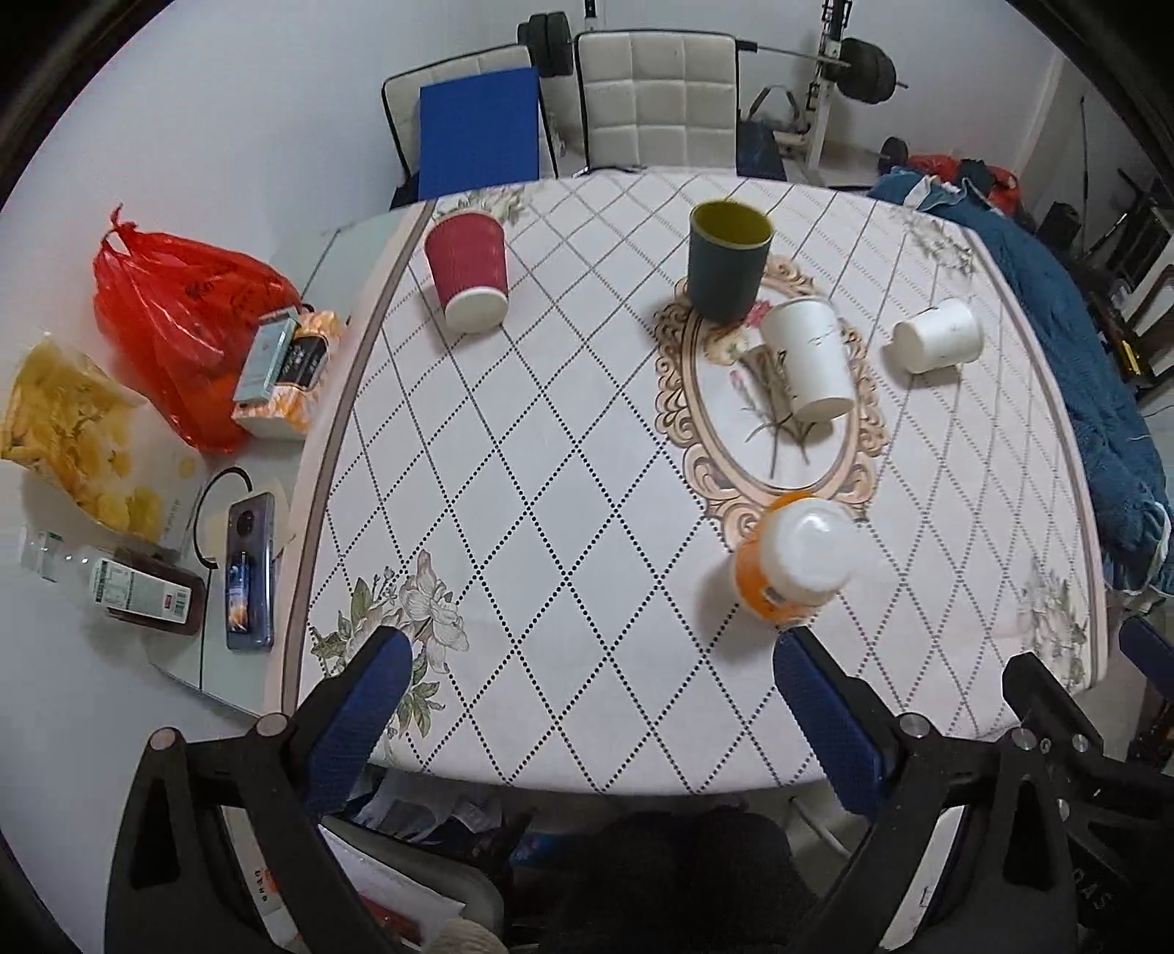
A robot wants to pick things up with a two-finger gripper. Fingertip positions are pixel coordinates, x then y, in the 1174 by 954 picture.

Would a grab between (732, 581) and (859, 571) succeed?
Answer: Yes

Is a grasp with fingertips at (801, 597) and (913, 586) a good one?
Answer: No

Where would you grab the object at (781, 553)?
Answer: [[760, 503], [827, 620]]

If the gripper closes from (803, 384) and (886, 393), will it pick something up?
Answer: No

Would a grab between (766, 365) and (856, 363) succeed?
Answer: Yes

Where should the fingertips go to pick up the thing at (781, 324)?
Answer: [[770, 360], [851, 360]]

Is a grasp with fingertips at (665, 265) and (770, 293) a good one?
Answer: No

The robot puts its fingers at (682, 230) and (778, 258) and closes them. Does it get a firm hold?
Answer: Yes

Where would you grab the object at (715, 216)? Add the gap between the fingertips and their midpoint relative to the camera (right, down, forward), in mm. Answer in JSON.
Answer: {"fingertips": [[678, 238], [778, 258]], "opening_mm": 90, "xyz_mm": [122, -220, 338]}

